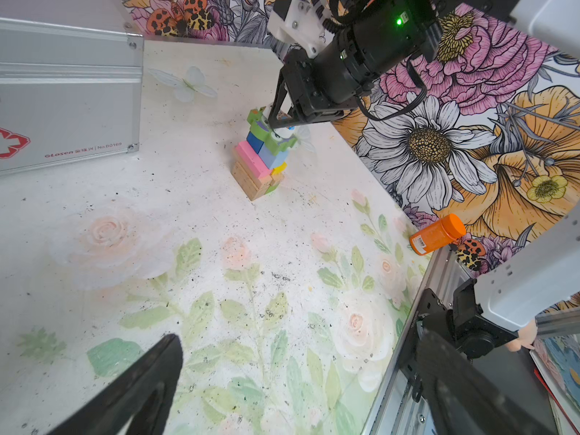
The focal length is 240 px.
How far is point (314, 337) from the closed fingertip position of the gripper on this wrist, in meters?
0.286

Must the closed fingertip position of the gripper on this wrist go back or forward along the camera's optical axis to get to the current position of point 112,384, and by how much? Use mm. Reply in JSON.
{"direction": "back", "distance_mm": 23}

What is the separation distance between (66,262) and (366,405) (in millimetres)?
403

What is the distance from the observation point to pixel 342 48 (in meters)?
0.233

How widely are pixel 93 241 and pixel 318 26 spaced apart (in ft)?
1.108

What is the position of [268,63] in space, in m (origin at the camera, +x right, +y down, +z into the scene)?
(-0.058, -0.391, 0.658)

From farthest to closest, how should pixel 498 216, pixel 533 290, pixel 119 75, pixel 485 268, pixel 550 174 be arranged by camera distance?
pixel 485 268
pixel 498 216
pixel 550 174
pixel 533 290
pixel 119 75

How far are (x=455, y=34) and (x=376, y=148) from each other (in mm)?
291

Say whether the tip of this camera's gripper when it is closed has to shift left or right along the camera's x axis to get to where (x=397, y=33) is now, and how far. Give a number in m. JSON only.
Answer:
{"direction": "right", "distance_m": 0.088}

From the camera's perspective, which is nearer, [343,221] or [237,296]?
[237,296]

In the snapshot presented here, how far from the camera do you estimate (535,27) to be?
16.8 cm

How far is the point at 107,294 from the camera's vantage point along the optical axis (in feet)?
0.886

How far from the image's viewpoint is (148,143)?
374 millimetres

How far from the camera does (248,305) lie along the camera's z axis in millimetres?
333

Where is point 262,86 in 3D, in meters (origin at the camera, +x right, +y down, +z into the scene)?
(-0.065, -0.300, 0.593)

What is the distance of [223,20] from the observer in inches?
23.30

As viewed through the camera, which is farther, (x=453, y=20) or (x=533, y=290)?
(x=453, y=20)

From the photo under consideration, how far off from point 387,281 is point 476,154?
14.34 inches

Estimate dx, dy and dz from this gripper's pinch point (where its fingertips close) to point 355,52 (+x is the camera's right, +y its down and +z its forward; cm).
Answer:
(5.9, -19.6, 13.0)

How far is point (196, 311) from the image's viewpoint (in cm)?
30.1

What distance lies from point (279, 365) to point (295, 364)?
23 mm

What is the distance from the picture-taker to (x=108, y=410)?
65 millimetres

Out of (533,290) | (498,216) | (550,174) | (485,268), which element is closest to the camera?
(533,290)

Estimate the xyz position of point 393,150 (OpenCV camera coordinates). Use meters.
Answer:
(0.293, -0.177, 0.672)

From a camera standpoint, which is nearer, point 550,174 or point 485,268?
point 550,174

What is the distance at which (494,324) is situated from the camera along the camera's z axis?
0.346m

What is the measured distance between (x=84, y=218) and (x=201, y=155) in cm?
17.6
